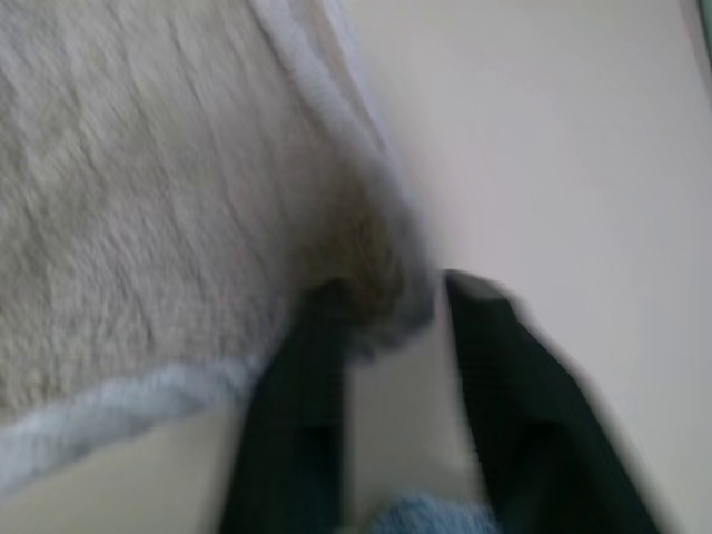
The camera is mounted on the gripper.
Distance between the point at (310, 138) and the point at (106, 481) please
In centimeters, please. approx. 8.0 centimeters
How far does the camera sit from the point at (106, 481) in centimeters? approx. 8.1 centimeters
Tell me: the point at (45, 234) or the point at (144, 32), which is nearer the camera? the point at (45, 234)
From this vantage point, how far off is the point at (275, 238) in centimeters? approx. 9.1 centimeters
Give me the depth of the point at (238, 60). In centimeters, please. approx. 9.7 centimeters
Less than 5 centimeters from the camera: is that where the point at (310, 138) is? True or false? false
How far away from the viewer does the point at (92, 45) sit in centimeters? approx. 9.0 centimeters
